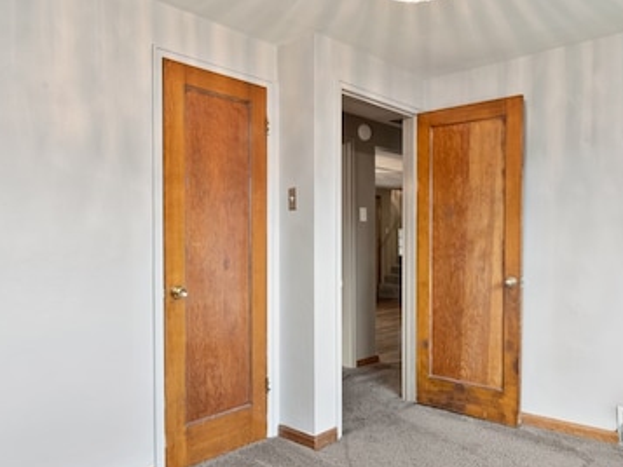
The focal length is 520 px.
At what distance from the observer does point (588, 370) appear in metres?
2.83

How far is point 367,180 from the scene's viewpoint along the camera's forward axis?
16.2ft

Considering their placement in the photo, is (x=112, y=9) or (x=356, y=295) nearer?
(x=112, y=9)

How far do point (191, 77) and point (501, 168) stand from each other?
74.5 inches

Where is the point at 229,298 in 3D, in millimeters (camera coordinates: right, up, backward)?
(-437, -372, -3003)

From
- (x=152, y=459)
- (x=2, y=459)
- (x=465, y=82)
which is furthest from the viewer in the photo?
(x=465, y=82)

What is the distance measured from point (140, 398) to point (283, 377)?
835 millimetres

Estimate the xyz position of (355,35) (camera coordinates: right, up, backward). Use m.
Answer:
(0.27, 1.12, -3.00)

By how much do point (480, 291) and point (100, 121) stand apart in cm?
235

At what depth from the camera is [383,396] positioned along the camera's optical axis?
3817 mm

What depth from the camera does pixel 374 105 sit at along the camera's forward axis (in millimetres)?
3481

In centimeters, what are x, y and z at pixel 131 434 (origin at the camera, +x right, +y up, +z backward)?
(-83, -96, -260)

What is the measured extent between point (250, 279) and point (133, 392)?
85cm

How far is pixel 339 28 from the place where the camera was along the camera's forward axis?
9.54 feet

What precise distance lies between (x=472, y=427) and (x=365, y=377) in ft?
4.65

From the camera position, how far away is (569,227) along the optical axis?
9.67 feet

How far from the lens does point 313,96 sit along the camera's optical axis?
302 centimetres

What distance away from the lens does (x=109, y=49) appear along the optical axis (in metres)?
2.59

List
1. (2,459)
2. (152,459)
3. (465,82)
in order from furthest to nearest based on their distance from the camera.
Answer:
(465,82) > (152,459) > (2,459)

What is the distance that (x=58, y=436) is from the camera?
238cm

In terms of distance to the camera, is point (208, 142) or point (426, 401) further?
point (426, 401)

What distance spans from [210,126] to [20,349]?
54.6 inches

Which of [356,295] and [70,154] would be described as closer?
[70,154]
